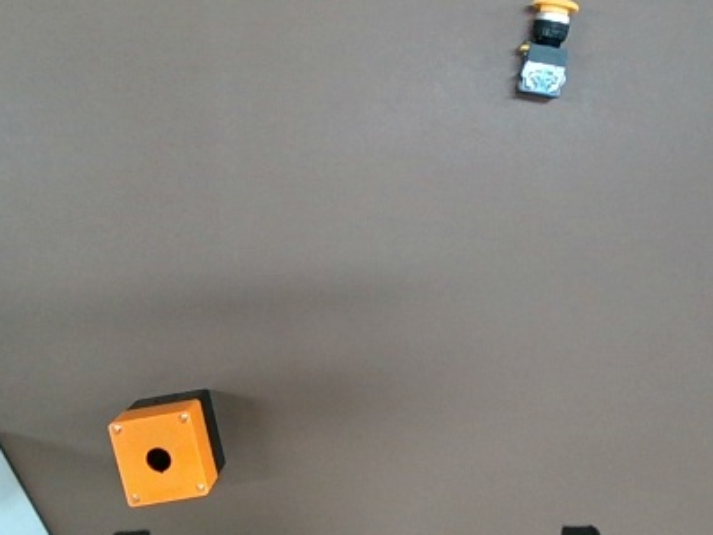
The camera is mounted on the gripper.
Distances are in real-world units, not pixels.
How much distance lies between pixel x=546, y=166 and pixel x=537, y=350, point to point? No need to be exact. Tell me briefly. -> Roughly 17 centimetres in a straight line.
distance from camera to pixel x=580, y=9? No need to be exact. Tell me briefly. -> 58 centimetres, roughly.
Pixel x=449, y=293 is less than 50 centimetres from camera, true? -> no
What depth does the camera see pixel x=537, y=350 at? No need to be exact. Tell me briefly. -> About 63 centimetres.
